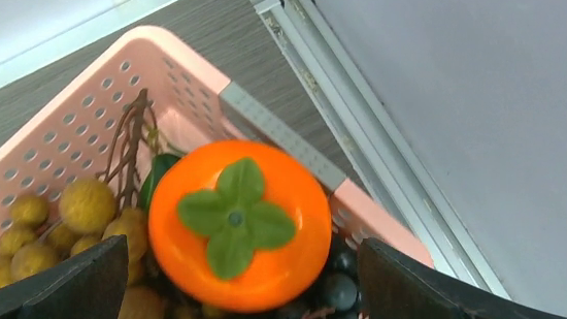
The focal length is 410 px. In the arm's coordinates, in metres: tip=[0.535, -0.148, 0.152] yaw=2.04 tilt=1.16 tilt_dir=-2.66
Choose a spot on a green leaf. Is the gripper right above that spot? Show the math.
Green leaf: pixel (271, 228)
Spot straight below the gripper: (243, 253)
Error right in the image ~ 0.012 m
Error up in the image ~ 0.010 m
Image right, in the arm's axes = (cos(yaw), sin(yaw)) = (cos(2.04), sin(2.04)) = (-0.452, 0.892)
Image up, in the arm's axes = (-sin(yaw), cos(yaw)) = (-0.892, -0.452)
Move = error right * image right + error up * image up = 0.012 * (-0.452, 0.892) + 0.010 * (-0.892, -0.452) = (-0.014, 0.006) m
New position = tip + move = (0.535, -0.148) + (-0.014, 0.006) = (0.521, -0.142) m
Distance to move = sqrt((-0.014)**2 + 0.006**2) = 0.015 m
Lined up (within 0.02 m)? 0.015 < 0.02, so yes
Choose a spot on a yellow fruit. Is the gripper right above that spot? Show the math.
Yellow fruit: pixel (86, 205)
Spot straight below the gripper: (243, 253)
Error right in the image ~ -0.075 m
Error up in the image ~ 0.025 m
Image right, in the arm's axes = (cos(yaw), sin(yaw)) = (cos(2.04), sin(2.04)) = (-0.452, 0.892)
Image up, in the arm's axes = (-sin(yaw), cos(yaw)) = (-0.892, -0.452)
Move = error right * image right + error up * image up = -0.075 * (-0.452, 0.892) + 0.025 * (-0.892, -0.452) = (0.012, -0.078) m
New position = tip + move = (0.535, -0.148) + (0.012, -0.078) = (0.547, -0.226) m
Distance to move = sqrt(0.012**2 + (-0.078)**2) = 0.079 m
Lined up (within 0.02 m)? 0.079 >= 0.02, so no
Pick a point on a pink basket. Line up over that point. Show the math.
Pink basket: pixel (203, 107)
Spot straight below the gripper: (243, 253)
Error right in the image ~ -0.027 m
Error up in the image ~ 0.095 m
Image right, in the arm's axes = (cos(yaw), sin(yaw)) = (cos(2.04), sin(2.04)) = (-0.452, 0.892)
Image up, in the arm's axes = (-sin(yaw), cos(yaw)) = (-0.892, -0.452)
Move = error right * image right + error up * image up = -0.027 * (-0.452, 0.892) + 0.095 * (-0.892, -0.452) = (-0.073, -0.067) m
New position = tip + move = (0.535, -0.148) + (-0.073, -0.067) = (0.462, -0.215) m
Distance to move = sqrt((-0.073)**2 + (-0.067)**2) = 0.099 m
Lined up before moving (within 0.02 m)? 0.099 >= 0.02, so no
